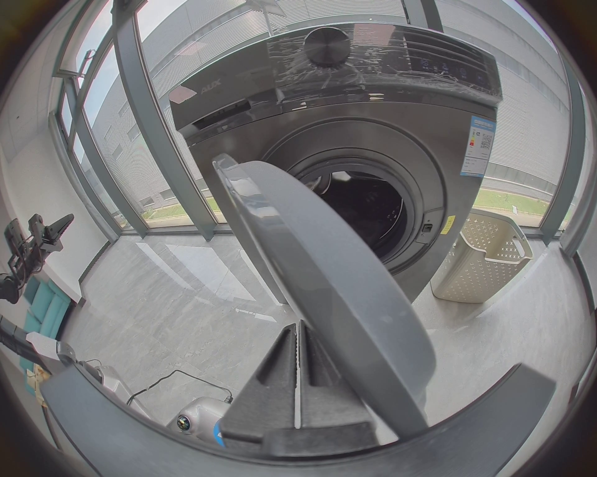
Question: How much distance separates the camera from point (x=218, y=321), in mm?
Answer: Approx. 747 mm.

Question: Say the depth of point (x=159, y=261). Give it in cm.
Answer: Approx. 124.8 cm.

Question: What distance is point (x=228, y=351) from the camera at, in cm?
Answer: Approx. 62.4 cm.

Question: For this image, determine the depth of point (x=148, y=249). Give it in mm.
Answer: Approx. 1475 mm.

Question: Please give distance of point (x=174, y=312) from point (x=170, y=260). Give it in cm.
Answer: Approx. 60.3 cm.

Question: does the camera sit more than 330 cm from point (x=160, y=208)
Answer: No.

